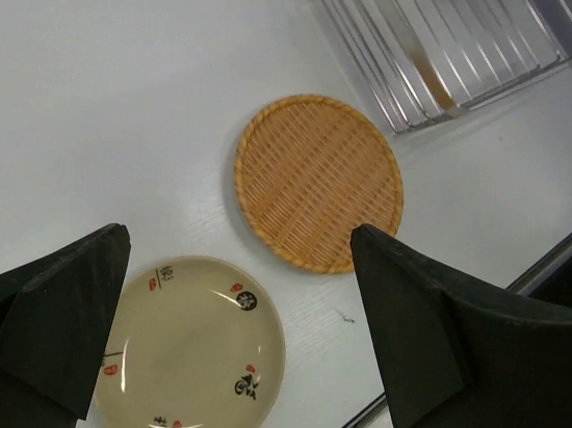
Should a rope on the cream spotted plate @ (193,359) be pulled rightwards to centre it in the frame?
=> yes
Moving sideways at a steady speed, the cream spotted plate @ (193,359) would exit the picture slowest by heading which way, left or right?
=> right
